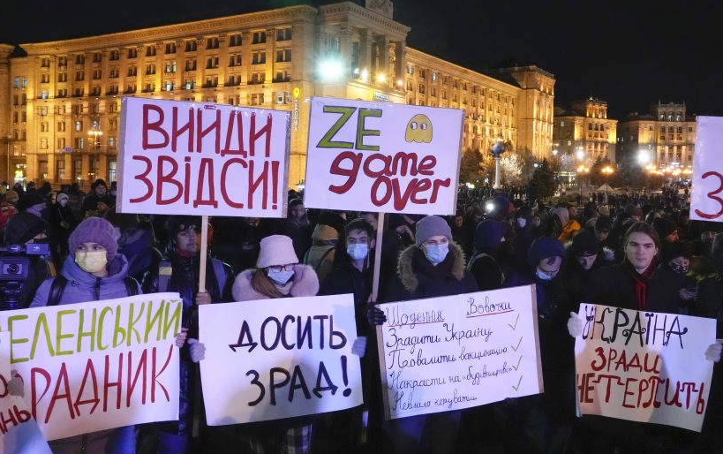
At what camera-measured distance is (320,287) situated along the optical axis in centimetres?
533

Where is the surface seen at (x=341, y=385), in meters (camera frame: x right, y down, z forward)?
(-0.13, 1.00, 4.29)

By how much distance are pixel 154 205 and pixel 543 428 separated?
9.88 feet

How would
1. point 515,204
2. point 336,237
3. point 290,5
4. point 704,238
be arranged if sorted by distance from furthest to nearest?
1. point 290,5
2. point 515,204
3. point 704,238
4. point 336,237

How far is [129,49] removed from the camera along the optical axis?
76.9 meters

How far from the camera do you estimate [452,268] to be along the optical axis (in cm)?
456

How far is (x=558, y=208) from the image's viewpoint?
1110 cm

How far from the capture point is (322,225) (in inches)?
261

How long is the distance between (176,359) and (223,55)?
70527mm

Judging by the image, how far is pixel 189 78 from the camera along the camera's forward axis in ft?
239

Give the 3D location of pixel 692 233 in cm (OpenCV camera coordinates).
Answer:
(541, 11, 1098)

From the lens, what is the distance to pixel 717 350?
4.23 metres

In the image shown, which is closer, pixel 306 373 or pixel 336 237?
pixel 306 373

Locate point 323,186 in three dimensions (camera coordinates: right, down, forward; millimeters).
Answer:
(-253, -268, 4530)

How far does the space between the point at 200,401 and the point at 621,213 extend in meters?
9.73

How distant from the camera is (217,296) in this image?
437 cm

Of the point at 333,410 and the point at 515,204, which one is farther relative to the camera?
the point at 515,204

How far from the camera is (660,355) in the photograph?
14.4 ft

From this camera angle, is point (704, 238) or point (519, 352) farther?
point (704, 238)

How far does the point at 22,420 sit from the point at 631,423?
3727 millimetres

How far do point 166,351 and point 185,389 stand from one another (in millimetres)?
365

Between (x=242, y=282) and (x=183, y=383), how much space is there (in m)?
0.72

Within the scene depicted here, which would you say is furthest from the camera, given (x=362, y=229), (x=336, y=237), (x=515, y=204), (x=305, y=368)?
(x=515, y=204)
